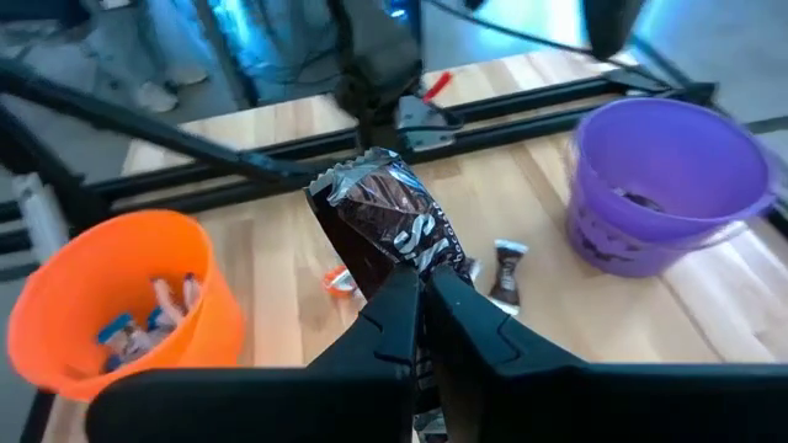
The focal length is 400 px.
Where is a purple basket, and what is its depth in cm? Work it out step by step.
Location: (671, 179)
Opposite edges: (666, 267), (681, 103)
Span in pixels = sqrt((681 - 666)^2 + (267 - 103)^2) = 165 px
Physical span: about 15.2 cm
Depth = focal length * physical span / span in pixels = 400 * 15.2 / 165 = 36.8 cm
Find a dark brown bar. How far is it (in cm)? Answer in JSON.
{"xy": [392, 228], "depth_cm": 10.7}
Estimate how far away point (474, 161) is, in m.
0.503
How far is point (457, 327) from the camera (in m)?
0.073
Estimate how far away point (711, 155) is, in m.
0.363
